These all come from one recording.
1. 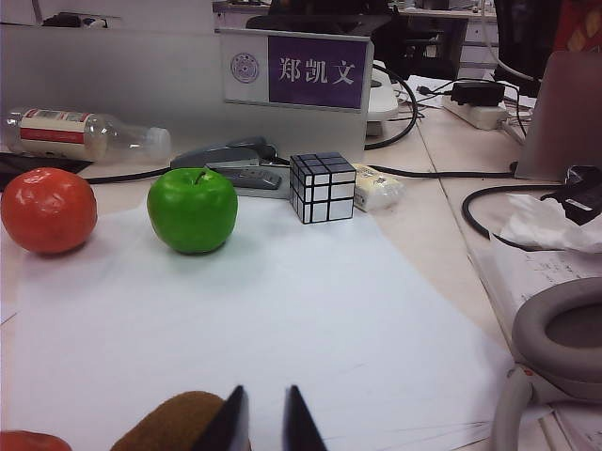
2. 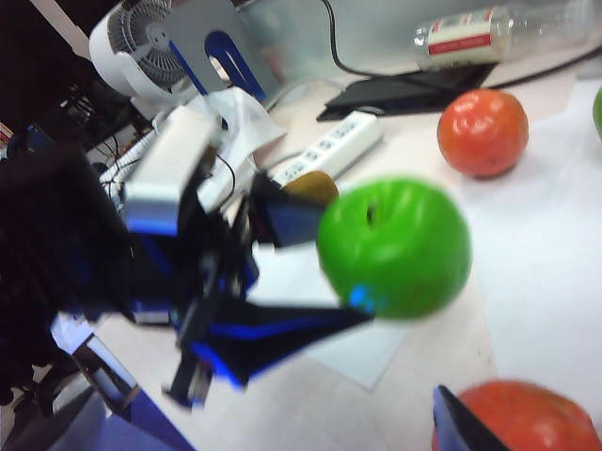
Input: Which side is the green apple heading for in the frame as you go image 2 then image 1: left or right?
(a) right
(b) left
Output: (b) left
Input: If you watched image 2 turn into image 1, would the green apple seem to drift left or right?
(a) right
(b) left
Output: (b) left
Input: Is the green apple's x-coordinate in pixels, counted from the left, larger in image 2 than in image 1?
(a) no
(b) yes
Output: (b) yes
